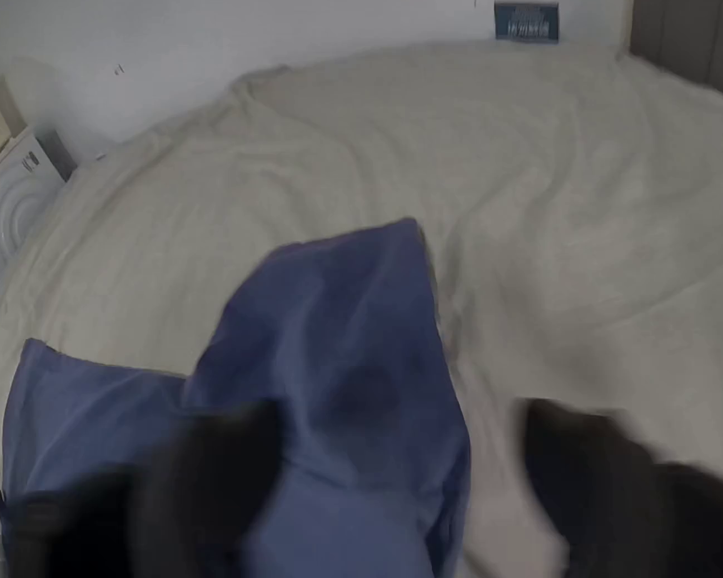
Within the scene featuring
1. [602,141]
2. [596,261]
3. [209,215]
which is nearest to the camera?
[596,261]

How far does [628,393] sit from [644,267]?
9.6 centimetres

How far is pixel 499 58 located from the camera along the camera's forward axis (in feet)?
1.50

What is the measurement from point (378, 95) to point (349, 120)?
3.37 inches

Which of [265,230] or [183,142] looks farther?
[183,142]

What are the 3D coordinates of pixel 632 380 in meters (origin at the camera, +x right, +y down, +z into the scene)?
(0.158, 0.060, 0.136)

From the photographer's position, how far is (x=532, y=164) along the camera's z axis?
254 millimetres

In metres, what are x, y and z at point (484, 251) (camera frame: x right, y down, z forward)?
(0.089, -0.027, 0.216)

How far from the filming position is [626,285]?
165 mm

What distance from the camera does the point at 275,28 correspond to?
24.70 inches

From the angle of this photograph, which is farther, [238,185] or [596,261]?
[238,185]

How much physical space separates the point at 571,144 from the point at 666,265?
170 millimetres

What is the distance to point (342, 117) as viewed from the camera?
40.8cm

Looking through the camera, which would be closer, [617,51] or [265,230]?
[265,230]

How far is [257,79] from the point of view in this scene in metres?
0.62

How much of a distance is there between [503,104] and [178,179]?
1.639ft

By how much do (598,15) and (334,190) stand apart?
87.6 centimetres

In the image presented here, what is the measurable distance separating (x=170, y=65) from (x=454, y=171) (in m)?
1.00

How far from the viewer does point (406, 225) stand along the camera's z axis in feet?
0.80

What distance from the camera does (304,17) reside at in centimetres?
60.0

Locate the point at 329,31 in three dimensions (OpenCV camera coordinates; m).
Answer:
(-0.103, -0.652, 0.629)

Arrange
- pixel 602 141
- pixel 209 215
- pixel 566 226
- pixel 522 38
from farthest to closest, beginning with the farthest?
pixel 522 38, pixel 209 215, pixel 602 141, pixel 566 226

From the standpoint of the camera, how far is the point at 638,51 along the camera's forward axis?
37.6cm
